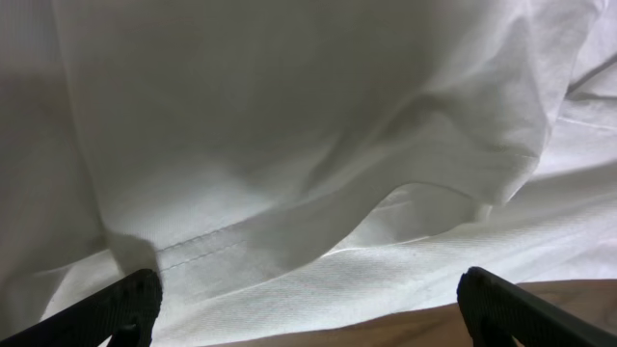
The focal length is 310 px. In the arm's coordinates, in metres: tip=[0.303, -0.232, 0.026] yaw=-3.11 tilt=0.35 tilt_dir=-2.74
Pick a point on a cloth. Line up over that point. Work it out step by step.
Cloth: at (249, 140)
Spot straight below the gripper: (290, 249)
Error right in the picture ≈ -0.013 m
Error up in the picture ≈ 0.040 m
Picture right, in the arm's axes = (cos(yaw), sin(yaw)) = (cos(-3.11), sin(-3.11)) = (-1.000, -0.032)
Picture up, in the arm's axes = (-sin(yaw), cos(yaw)) = (0.032, -1.000)
Move = error right × picture right + error up × picture up = -0.013 × (-1.000, -0.032) + 0.040 × (0.032, -1.000) = (0.014, -0.040) m
New position = tip + move = (0.303, -0.232) + (0.014, -0.040) = (0.317, -0.272) m
Length of the move = √(0.014² + (-0.040)²) = 0.042 m
Lined up to begin with (within 0.02 m)? 0.042 ≥ 0.02, so no
